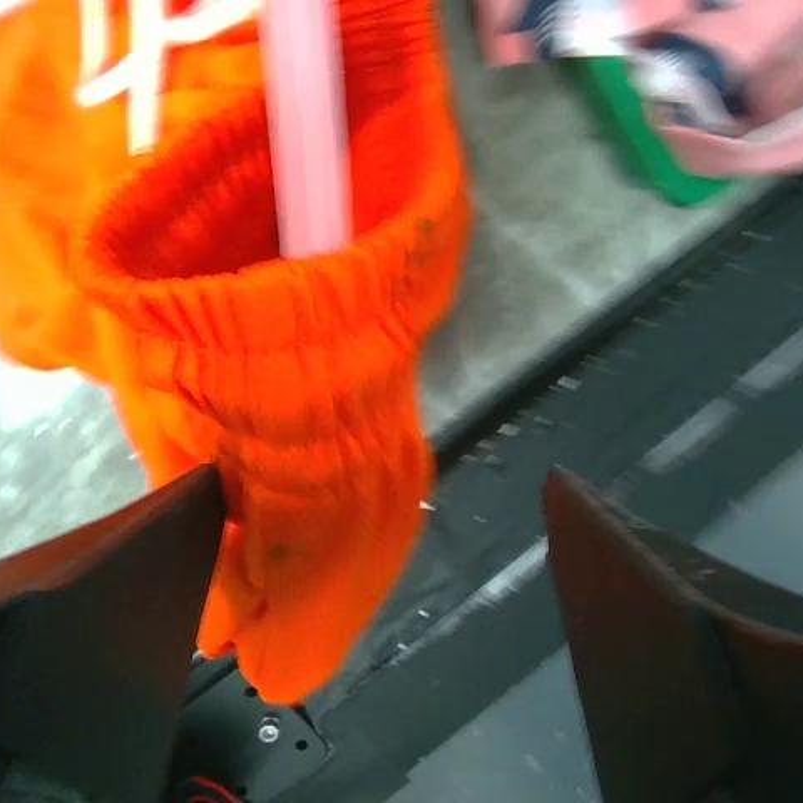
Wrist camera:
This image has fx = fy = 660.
What's the along-axis gap between the gripper tips and the fabric at pixel (756, 87) in meters? A rough figure will do.
About 0.19 m, forward only.

Tell me whether the fabric at pixel (756, 87) is left or right of the end effector.
The answer is right.

